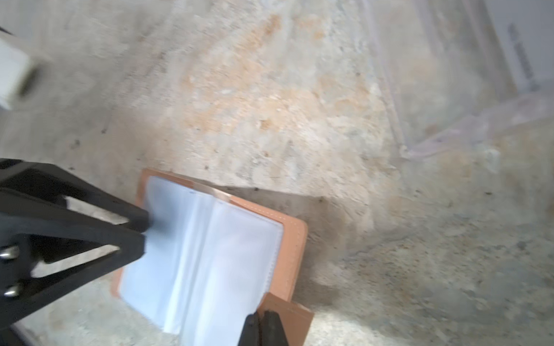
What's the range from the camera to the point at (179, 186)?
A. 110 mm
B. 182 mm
B

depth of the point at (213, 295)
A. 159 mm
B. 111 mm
A

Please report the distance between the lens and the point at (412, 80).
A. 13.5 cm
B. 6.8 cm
A

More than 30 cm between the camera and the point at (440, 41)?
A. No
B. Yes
A

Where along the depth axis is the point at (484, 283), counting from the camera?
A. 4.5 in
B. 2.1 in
A

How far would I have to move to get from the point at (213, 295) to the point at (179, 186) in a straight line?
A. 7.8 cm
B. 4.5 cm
A

